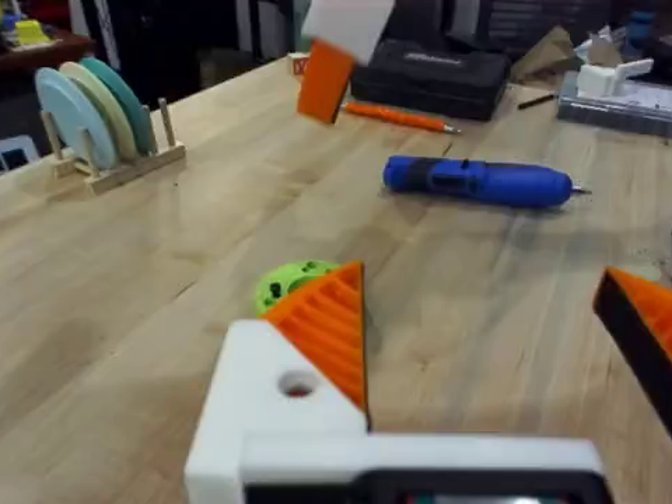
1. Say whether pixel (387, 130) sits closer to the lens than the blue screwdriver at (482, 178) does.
no
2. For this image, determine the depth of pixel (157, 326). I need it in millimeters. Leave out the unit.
408
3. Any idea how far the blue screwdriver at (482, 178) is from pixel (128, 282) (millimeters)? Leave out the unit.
366
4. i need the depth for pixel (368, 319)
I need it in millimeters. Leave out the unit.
417
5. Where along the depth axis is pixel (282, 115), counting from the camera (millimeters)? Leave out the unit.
769
